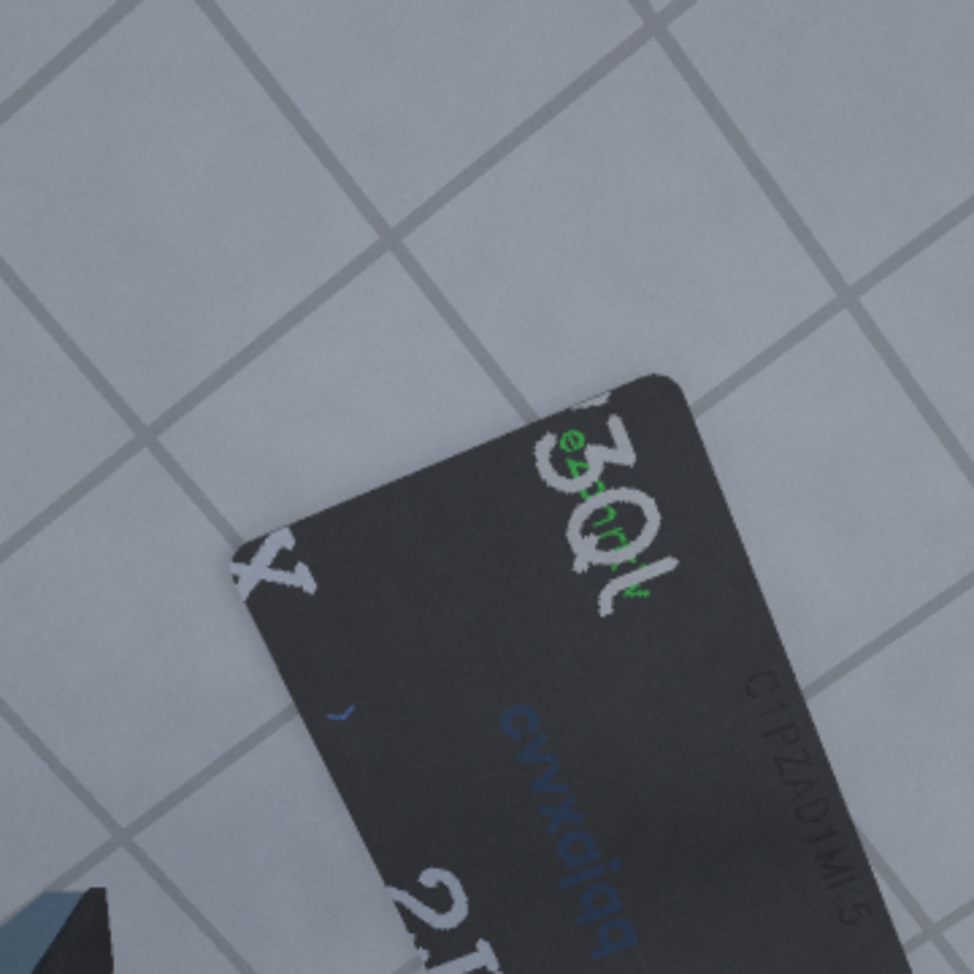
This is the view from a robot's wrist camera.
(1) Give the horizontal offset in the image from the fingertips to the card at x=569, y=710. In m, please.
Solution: left by 0.002
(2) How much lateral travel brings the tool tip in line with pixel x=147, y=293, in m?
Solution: left by 0.048
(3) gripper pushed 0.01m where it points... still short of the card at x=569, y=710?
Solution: yes
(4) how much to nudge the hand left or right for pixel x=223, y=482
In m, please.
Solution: left by 0.041
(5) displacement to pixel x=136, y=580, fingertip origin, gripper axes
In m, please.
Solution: left by 0.051 / up by 0.029 / forward by 0.023
